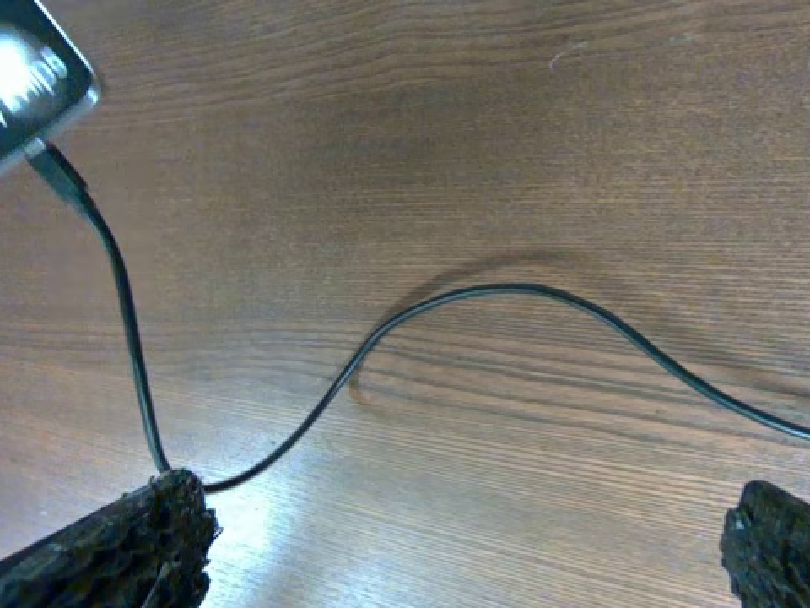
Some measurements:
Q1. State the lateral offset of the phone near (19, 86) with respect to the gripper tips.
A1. I'd say 15.0 cm left.

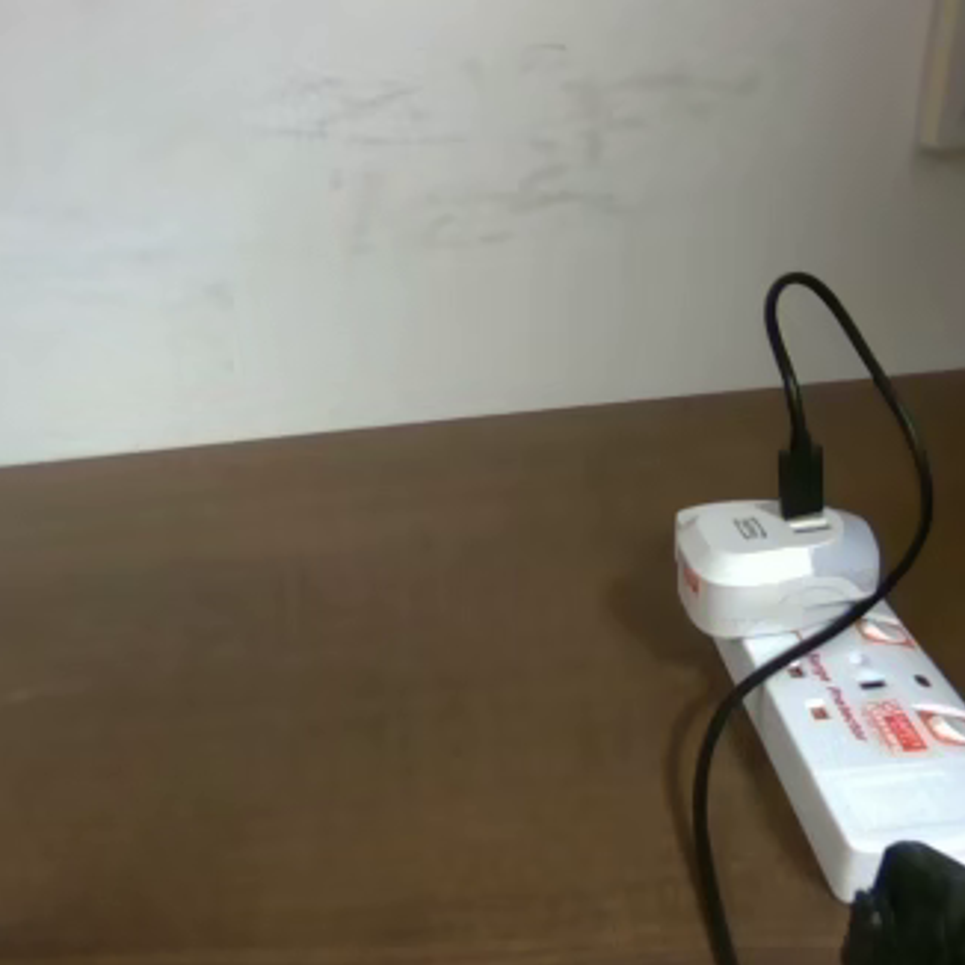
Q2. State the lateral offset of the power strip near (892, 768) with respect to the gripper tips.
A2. I'd say 14.4 cm right.

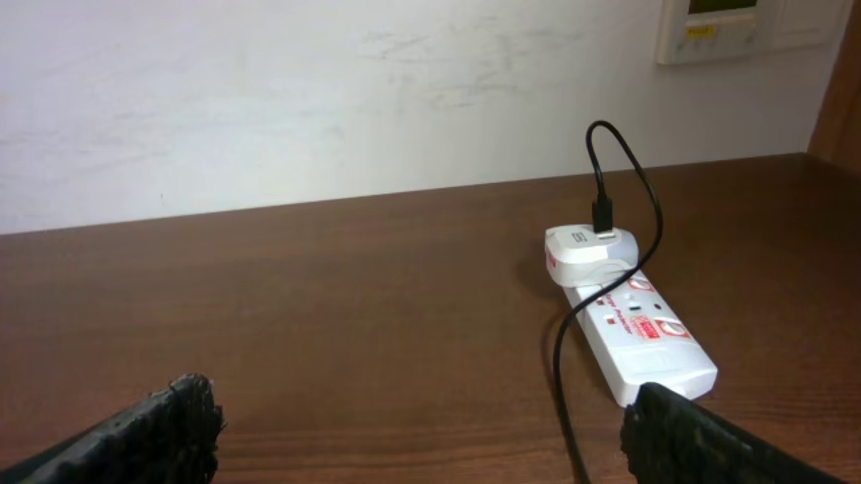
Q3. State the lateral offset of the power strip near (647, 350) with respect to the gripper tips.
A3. I'd say 14.5 cm right.

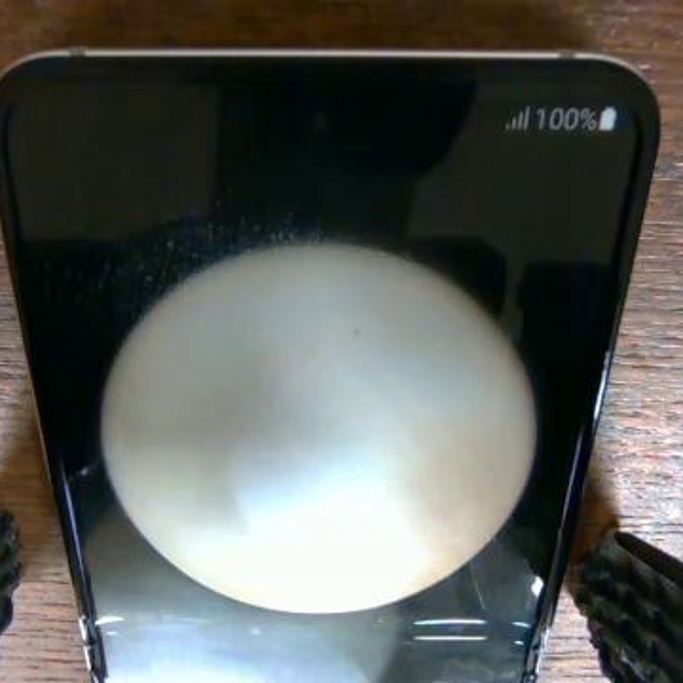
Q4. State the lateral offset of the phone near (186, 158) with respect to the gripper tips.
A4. I'd say 1.3 cm left.

